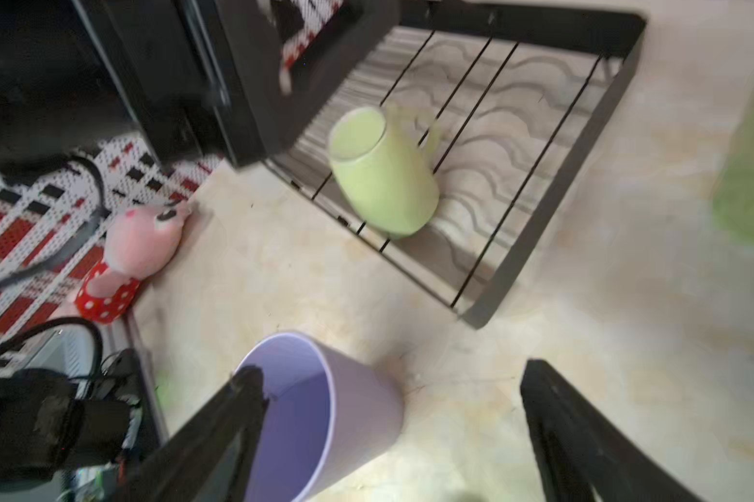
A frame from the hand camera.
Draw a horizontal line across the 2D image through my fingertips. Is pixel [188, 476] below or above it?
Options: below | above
below
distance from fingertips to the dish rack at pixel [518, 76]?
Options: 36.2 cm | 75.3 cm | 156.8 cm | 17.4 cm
36.2 cm
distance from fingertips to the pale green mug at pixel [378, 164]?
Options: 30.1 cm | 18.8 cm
18.8 cm
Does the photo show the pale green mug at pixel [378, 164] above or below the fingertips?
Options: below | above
above
